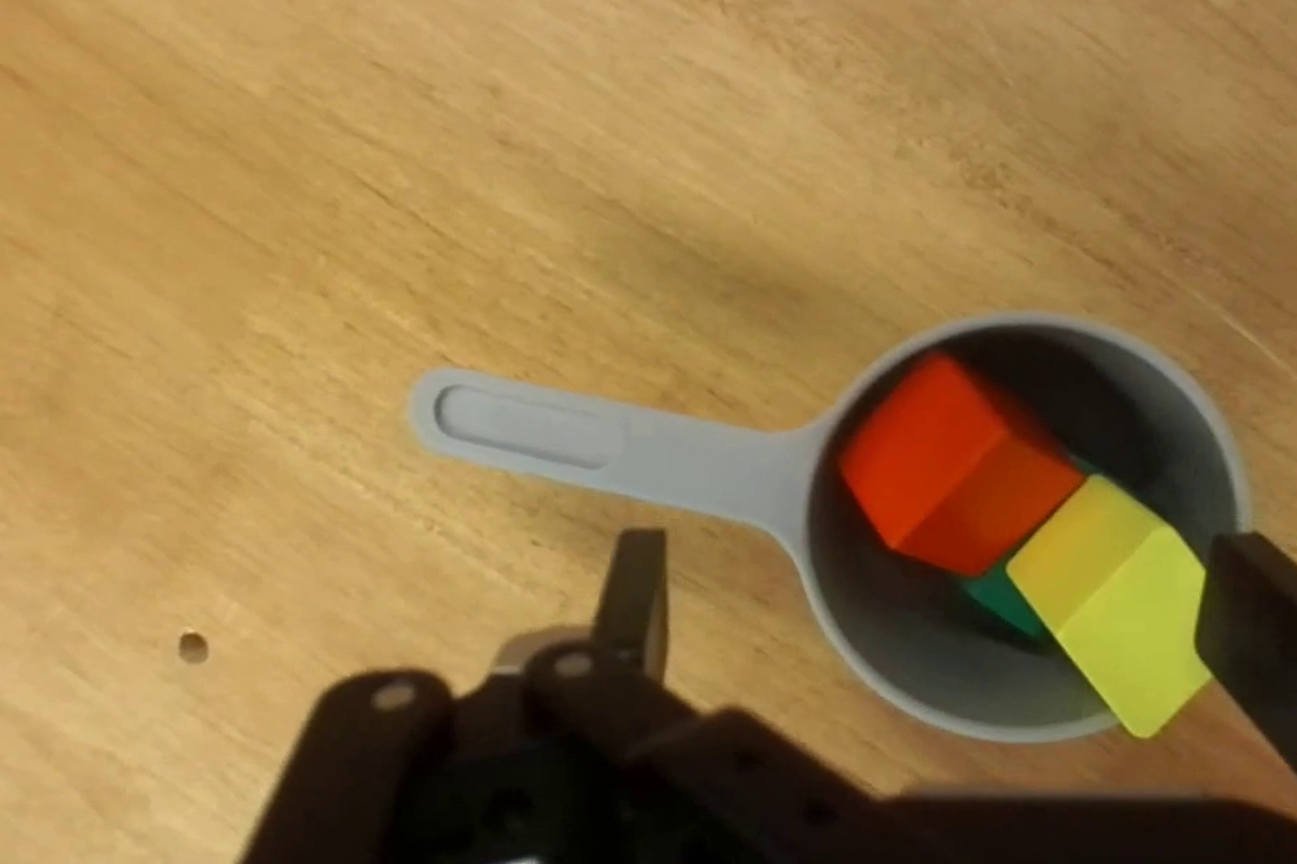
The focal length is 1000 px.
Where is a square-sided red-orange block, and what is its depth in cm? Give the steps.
Location: (962, 476)
Opposite edges: (883, 402), (1021, 540)
Apparent size = sqrt((1021 - 883)^2 + (540 - 402)^2) = 195 px
Actual size ≈ 3.9 cm
Depth = focal length * actual size / apparent size = 1000 * 3.9 / 195 = 20.0 cm
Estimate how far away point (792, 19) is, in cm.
24.5
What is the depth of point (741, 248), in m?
0.255
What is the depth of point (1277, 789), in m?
0.255
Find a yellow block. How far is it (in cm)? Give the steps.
Location: (1107, 572)
Opposite edges: (1058, 511), (1197, 690)
Apparent size = sqrt((1197 - 1058)^2 + (690 - 511)^2) = 227 px
Actual size ≈ 4.1 cm
Depth = focal length * actual size / apparent size = 1000 * 4.1 / 227 = 18.1 cm
